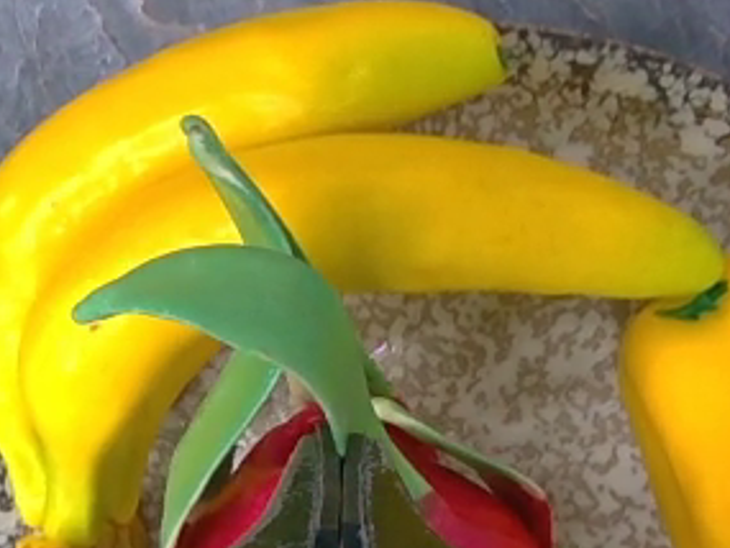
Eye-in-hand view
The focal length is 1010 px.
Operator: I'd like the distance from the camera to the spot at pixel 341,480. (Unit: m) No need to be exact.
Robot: 0.13 meters
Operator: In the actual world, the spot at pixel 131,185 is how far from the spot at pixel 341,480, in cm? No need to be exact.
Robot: 12 centimeters
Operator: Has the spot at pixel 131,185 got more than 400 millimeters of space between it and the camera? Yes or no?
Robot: No
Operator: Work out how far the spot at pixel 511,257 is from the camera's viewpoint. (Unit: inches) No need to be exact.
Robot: 8 inches
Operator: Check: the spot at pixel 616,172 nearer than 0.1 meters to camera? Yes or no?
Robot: No
